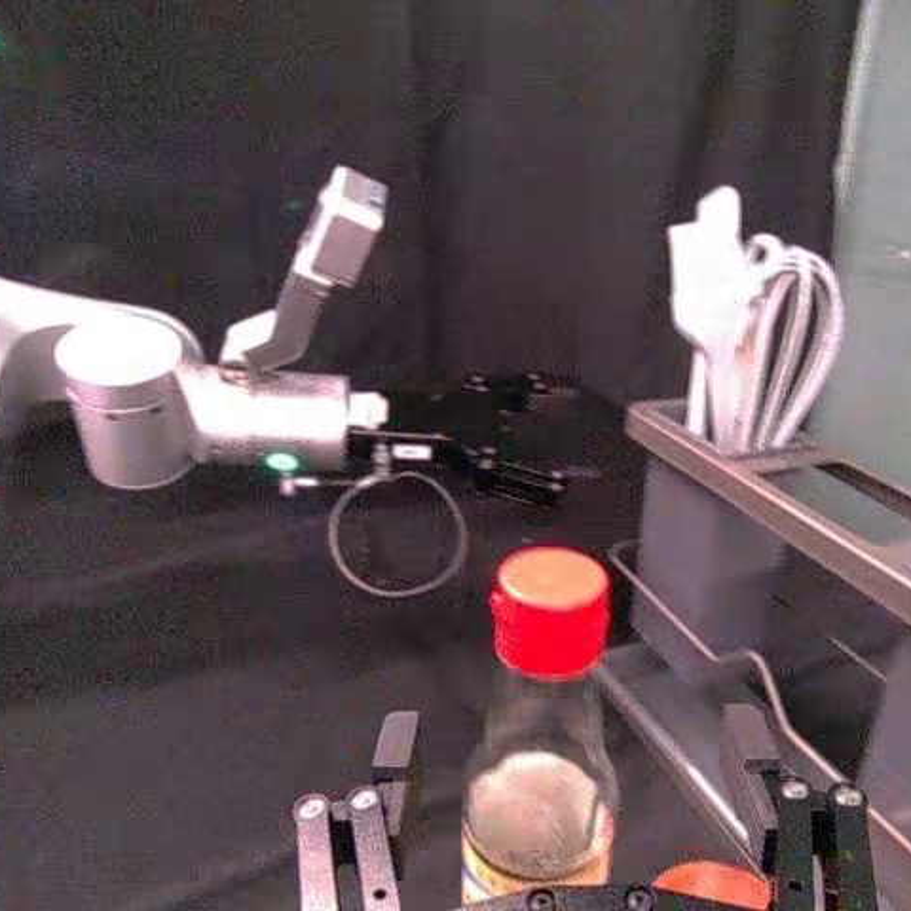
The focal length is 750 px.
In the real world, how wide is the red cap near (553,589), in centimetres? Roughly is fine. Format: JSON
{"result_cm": 3}
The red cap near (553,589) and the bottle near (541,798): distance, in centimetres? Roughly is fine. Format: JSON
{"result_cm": 6}
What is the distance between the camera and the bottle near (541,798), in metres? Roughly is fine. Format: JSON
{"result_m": 0.20}
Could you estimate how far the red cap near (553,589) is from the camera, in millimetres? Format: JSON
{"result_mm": 192}
